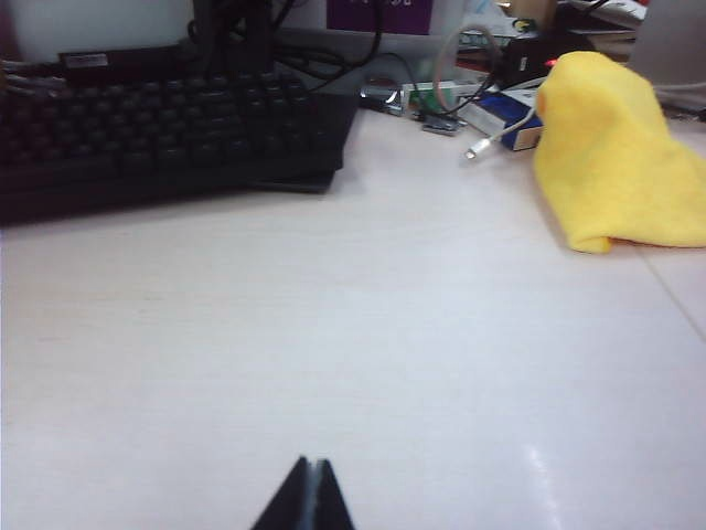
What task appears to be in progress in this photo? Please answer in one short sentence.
No clear task is evident, as the gripper is over an empty part of the desk and holds nothing visible.
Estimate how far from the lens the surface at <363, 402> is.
It's roughly 0.250 m from the lens.
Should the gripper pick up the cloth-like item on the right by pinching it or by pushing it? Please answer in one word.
Pinching
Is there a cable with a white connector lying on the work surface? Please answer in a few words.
Yes, there is one.
